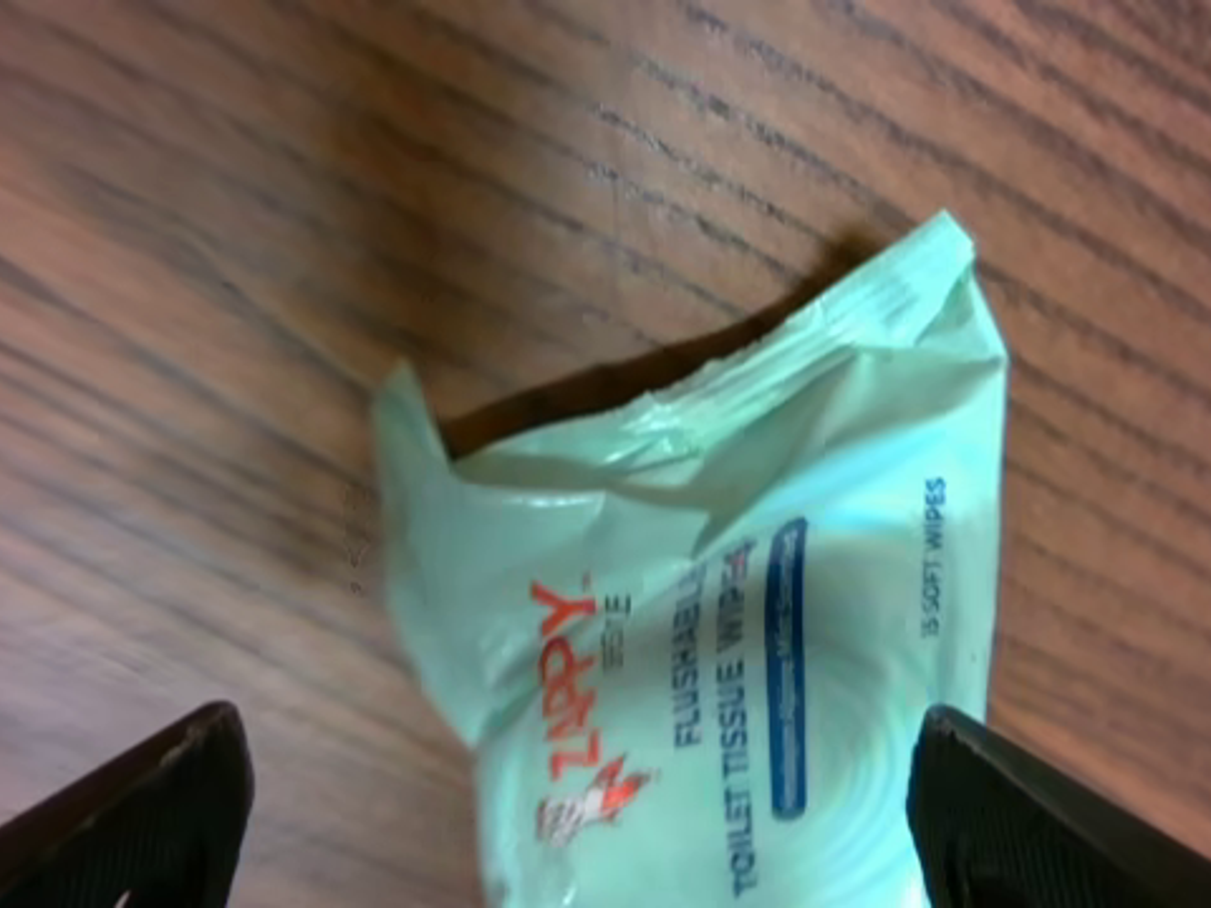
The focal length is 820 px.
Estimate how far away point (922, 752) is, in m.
0.09
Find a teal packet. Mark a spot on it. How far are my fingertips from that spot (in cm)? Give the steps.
Where the fingertips would meet: pixel (573, 751), depth: about 9.5 cm
Teal packet: pixel (692, 571), depth: about 11.8 cm
Ahead = object depth - fingertip depth = 11.8 - 9.5 = 2.3 cm
Right of the fingertips: about 1.7 cm
Down from the fingertips: about -1.7 cm
Total distance = sqrt(ahead^2 + right^2 + down^2) = sqrt(2.3^2 + 1.7^2 + (-1.7)^2) = 3.3 cm
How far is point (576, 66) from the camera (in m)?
0.10
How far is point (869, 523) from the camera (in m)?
0.12
